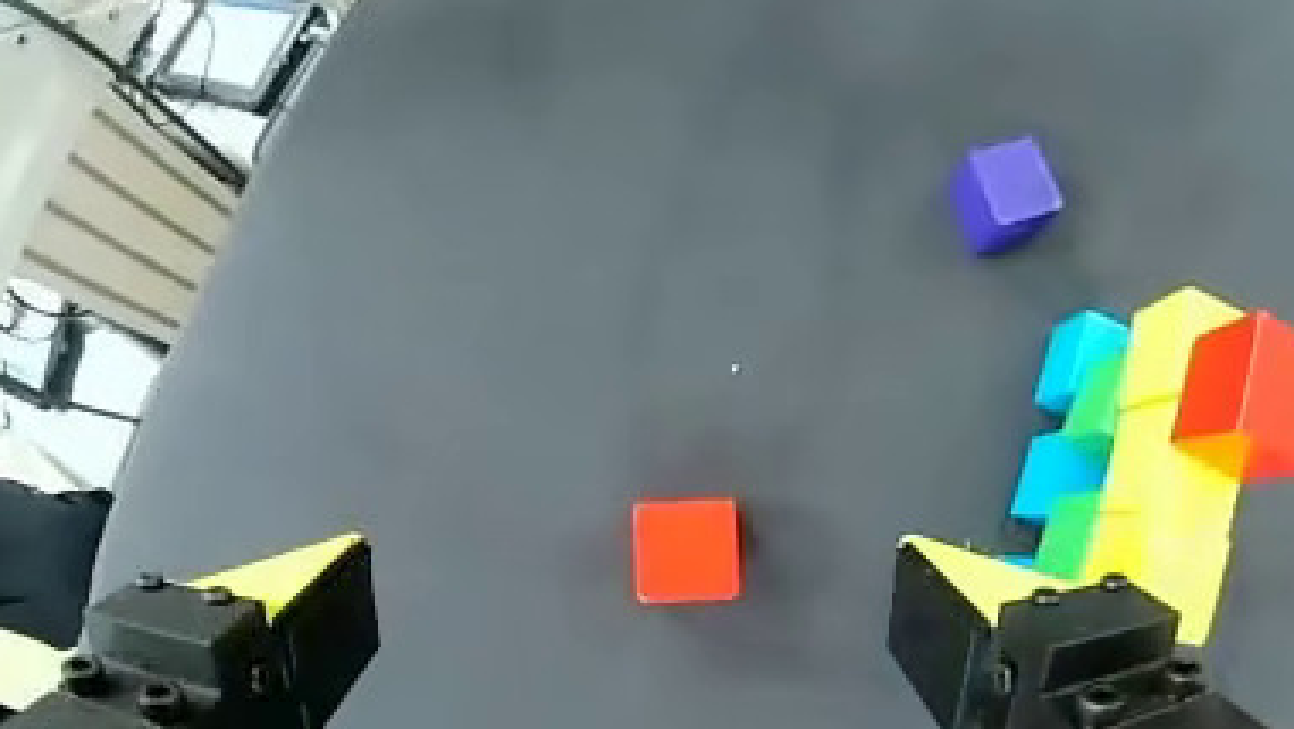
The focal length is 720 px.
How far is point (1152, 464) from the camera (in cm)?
15.0
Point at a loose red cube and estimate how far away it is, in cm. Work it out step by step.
Position in the image: (689, 550)
Endpoints: (631, 551), (740, 551)
Apparent span = 740 − 631 = 109 px
Actual span ≈ 3.2 cm
Distance from the camera = focal length × actual span / apparent span = 720 × 3.2 / 109 = 21.1 cm
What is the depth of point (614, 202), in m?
0.267
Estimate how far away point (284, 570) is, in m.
0.082
